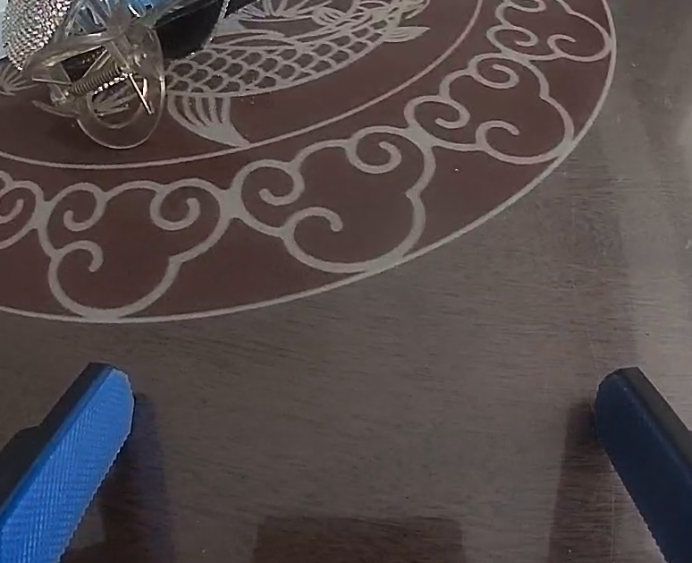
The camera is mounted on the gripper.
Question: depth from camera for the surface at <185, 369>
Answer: The camera is 12.3 centimetres from the surface at <185, 369>.

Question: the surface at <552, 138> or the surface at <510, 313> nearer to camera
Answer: The nearer one is the surface at <510, 313>.

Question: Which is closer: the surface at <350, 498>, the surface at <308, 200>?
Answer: The surface at <350, 498> is the nearer one.

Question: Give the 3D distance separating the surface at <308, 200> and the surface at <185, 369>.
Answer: It comes to 5.5 centimetres.

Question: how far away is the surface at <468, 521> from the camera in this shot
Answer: Somewhere near 10.5 centimetres.

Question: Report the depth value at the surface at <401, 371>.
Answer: The surface at <401, 371> sits about 12.2 centimetres away.

